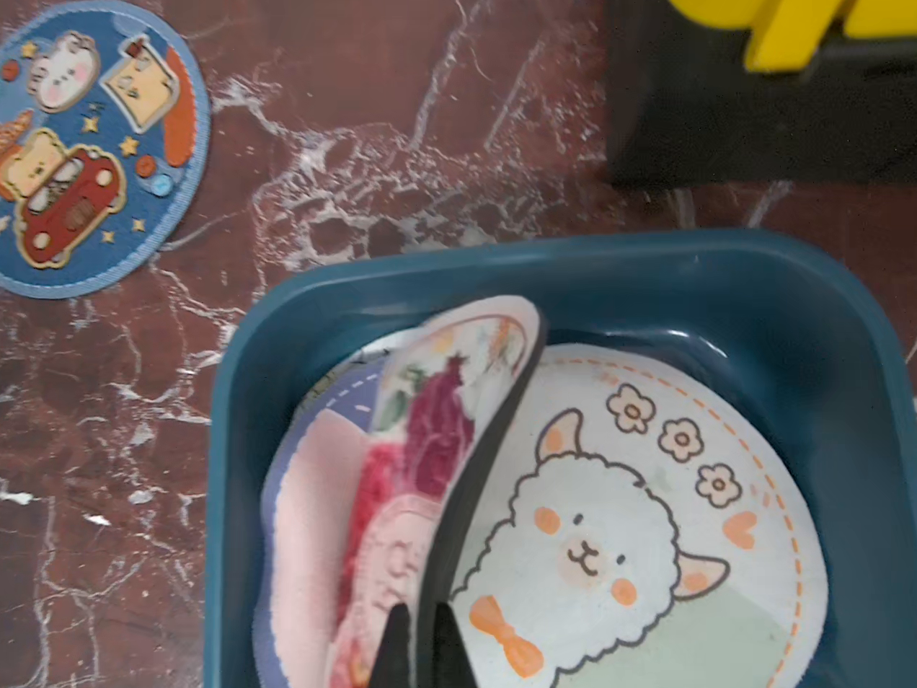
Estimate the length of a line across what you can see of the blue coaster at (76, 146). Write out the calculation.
True span ≈ 18.3 cm
Edge pixels: (46, 11), (117, 280)
Span in the image = √((117 - 46)² + (280 - 11)²) = 278 px
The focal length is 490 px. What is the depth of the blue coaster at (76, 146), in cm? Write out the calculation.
Depth = focal length × true span / span in the image = 490 × 18.3 / 278 = 32.3 cm
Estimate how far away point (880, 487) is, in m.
0.168
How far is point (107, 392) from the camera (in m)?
0.281
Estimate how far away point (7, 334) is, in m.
0.295
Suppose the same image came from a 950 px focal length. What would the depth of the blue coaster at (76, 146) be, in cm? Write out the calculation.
Depth = focal length × true span / span in the image = 950 × 18.3 / 278 = 62.5 cm
